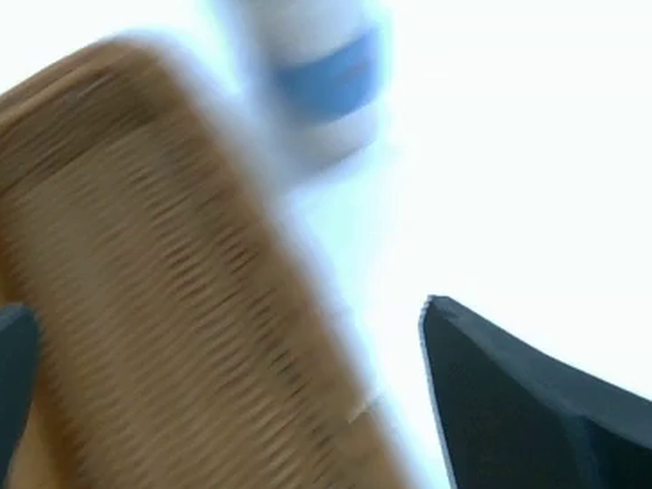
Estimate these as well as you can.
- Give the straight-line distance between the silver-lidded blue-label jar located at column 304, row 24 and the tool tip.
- The silver-lidded blue-label jar located at column 304, row 24 is 13.7cm away.
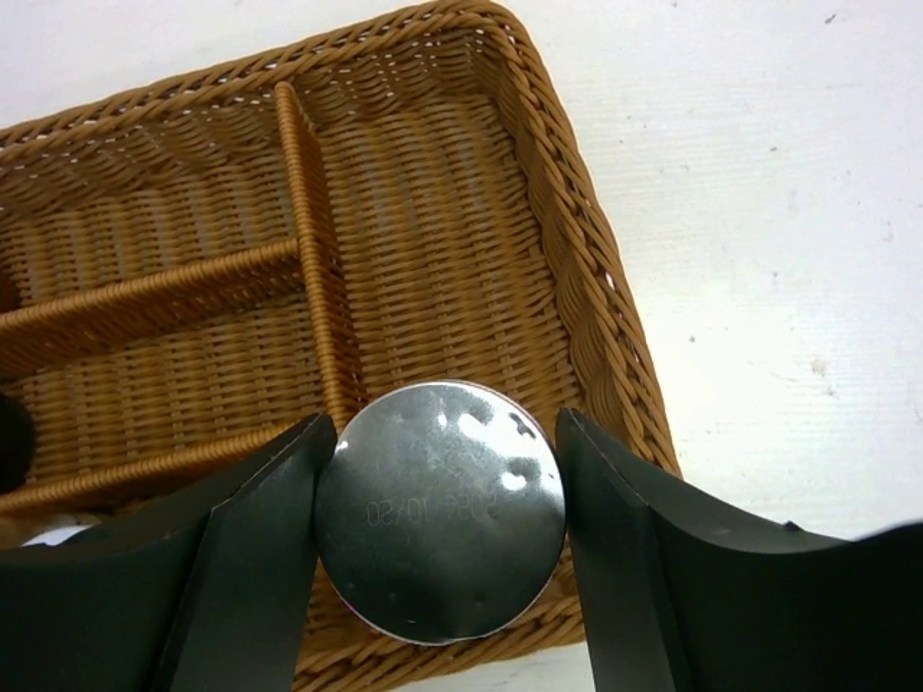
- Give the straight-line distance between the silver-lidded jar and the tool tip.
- The silver-lidded jar is 3.8cm away.
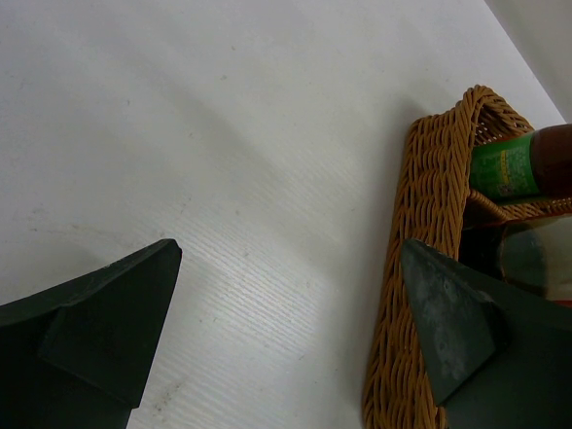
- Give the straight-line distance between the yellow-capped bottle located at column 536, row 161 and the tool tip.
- The yellow-capped bottle located at column 536, row 161 is 20.6cm away.
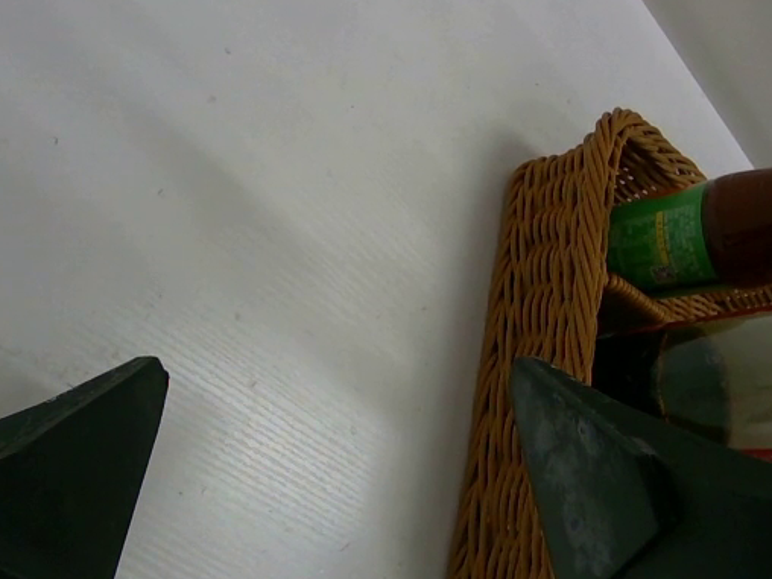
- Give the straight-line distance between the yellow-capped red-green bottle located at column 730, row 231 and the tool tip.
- The yellow-capped red-green bottle located at column 730, row 231 is 20.0cm away.
